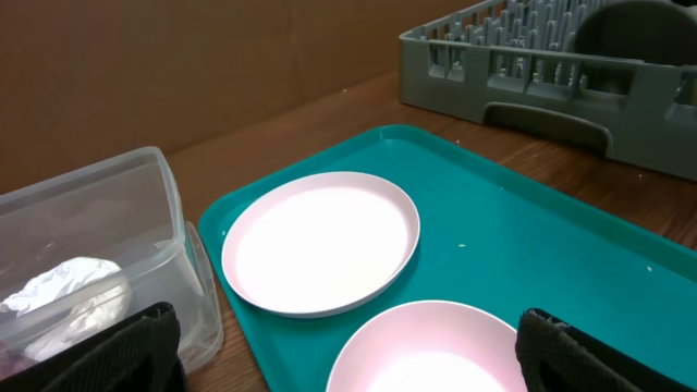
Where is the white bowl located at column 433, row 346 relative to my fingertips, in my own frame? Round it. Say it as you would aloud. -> Six centimetres to the right, eleven centimetres down and nine centimetres forward.
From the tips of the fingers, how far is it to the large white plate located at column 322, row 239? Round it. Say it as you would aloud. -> Twenty-five centimetres.
